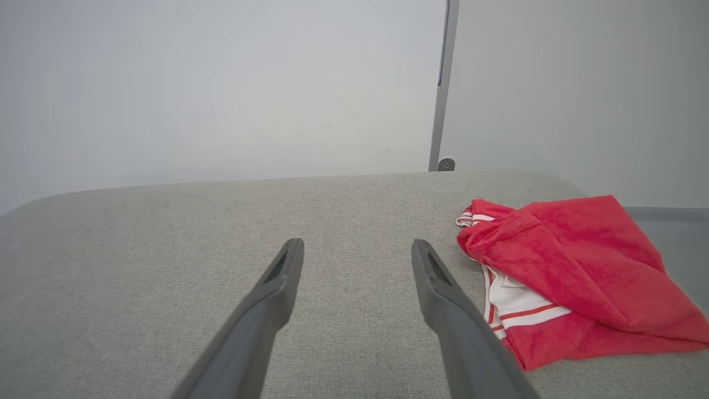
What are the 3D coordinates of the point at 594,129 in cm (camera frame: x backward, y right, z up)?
(-63.9, 58.1, 16.6)

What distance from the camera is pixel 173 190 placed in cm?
49.2

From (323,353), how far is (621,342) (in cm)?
25.9

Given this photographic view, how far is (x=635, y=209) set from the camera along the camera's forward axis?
78.0 cm

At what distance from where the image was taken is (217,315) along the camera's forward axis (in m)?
0.268

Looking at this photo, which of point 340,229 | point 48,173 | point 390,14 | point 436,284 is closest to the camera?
point 436,284

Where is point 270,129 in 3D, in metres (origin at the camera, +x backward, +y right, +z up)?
(-0.654, -0.199, 0.166)

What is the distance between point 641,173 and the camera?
0.710 m

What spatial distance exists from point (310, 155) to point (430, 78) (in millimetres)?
329

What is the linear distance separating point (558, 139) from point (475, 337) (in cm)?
78.2

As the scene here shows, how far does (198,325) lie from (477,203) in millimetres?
346

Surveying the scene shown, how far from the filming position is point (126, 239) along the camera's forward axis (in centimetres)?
37.6

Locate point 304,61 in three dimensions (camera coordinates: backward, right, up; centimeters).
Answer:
(-56.6, -10.1, 28.6)

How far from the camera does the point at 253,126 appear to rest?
2.130 ft

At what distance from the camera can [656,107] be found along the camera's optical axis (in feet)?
1.949

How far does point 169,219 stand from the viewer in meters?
0.408

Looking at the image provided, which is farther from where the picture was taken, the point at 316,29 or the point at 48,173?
the point at 48,173

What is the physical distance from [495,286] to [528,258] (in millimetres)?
42

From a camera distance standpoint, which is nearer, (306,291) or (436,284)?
(436,284)

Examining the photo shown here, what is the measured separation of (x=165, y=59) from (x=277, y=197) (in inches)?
16.45

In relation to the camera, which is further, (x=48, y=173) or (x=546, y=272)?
(x=48, y=173)

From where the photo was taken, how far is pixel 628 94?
1.913 feet

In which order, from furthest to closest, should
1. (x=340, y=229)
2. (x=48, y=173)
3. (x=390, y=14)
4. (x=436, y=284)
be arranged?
1. (x=48, y=173)
2. (x=390, y=14)
3. (x=340, y=229)
4. (x=436, y=284)
